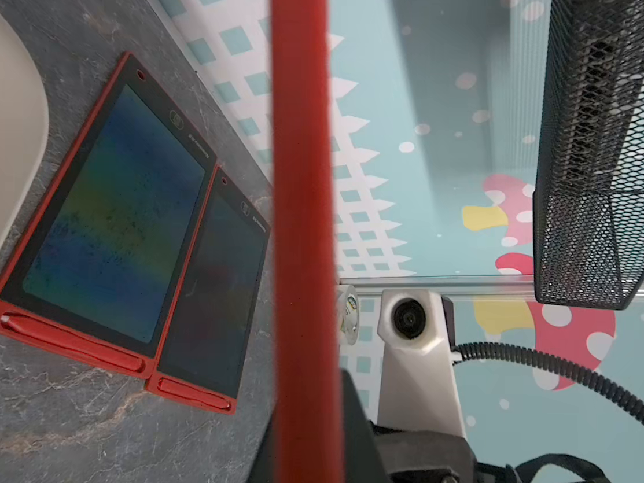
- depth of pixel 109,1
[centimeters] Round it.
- Pixel 109,1 sits about 31 centimeters away.
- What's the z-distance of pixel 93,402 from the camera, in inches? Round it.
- I'd say 12 inches.
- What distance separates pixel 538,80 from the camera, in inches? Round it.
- About 17 inches.
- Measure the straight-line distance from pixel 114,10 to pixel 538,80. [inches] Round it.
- Approximately 17 inches.
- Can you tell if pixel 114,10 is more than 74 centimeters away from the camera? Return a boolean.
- False
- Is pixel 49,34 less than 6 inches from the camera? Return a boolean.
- False
